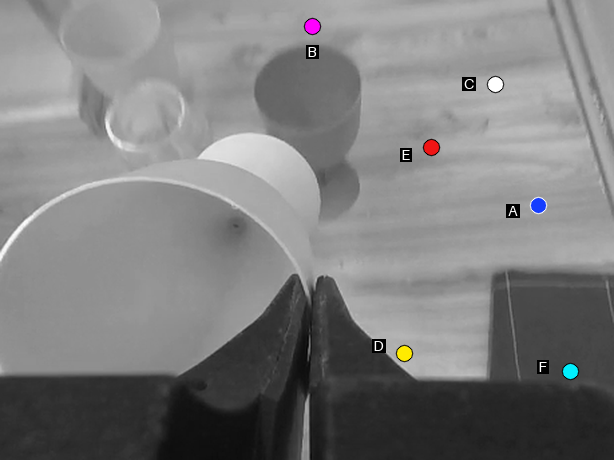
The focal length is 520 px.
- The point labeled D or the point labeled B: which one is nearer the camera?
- The point labeled D
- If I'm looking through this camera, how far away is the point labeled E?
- 21 inches
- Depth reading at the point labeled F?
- 17 inches
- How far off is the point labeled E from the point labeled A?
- 5 inches
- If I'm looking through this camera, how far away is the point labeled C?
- 22 inches
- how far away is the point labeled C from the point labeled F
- 12 inches
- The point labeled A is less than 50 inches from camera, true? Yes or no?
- Yes
